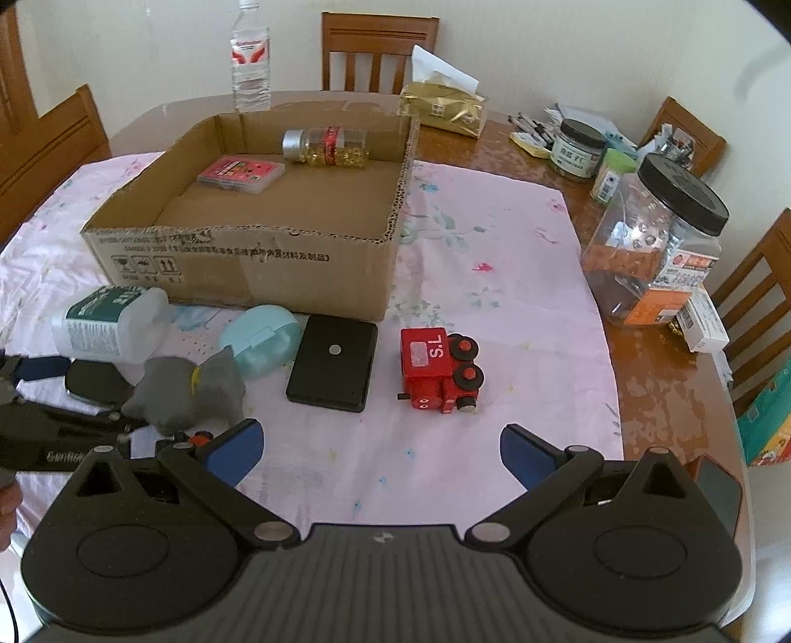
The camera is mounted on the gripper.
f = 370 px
gripper opening for the red toy truck - 1.9 inches
depth of the shallow cardboard box near <311, 244> - 8.2 inches
real distance the black lid near <572, 128> to the green label near <105, 304> - 22.0 inches
the green label camera range - 7.9 inches
